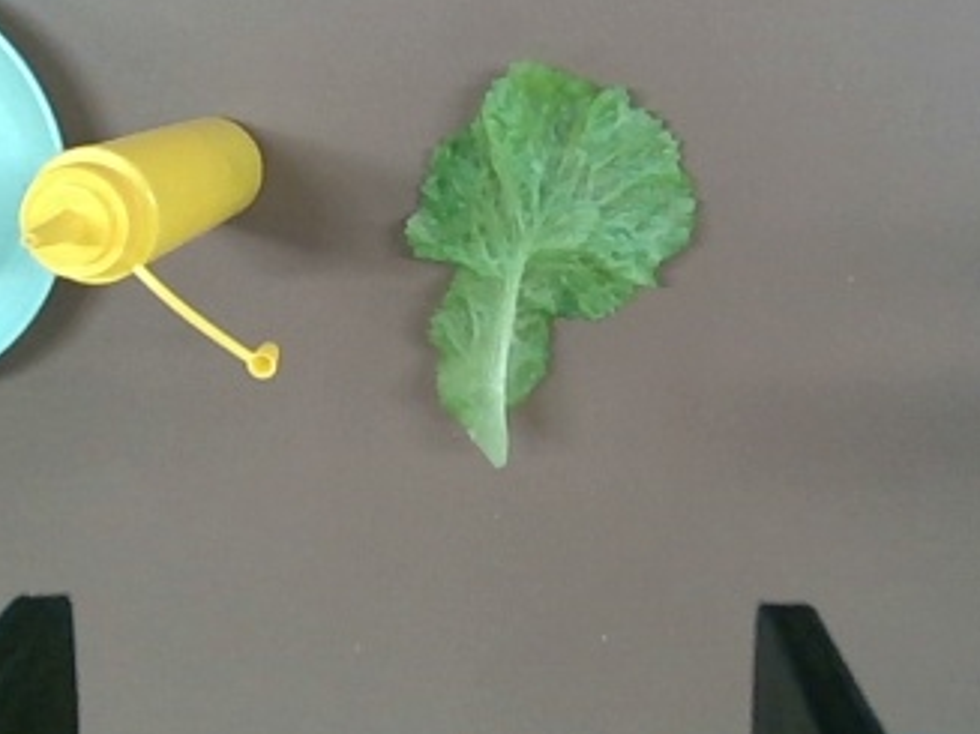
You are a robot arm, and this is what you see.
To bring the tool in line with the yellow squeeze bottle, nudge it left.
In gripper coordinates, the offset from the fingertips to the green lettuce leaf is 4 cm right, 2 cm up and 35 cm forward.
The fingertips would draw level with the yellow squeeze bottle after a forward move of 23 cm.
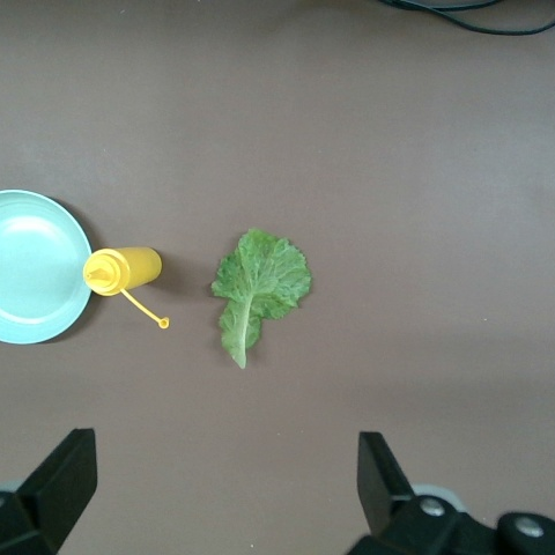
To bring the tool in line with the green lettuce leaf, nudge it right.
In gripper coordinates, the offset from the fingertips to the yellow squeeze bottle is 13 cm left, 4 cm up and 28 cm forward.
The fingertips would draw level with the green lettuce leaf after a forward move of 41 cm.
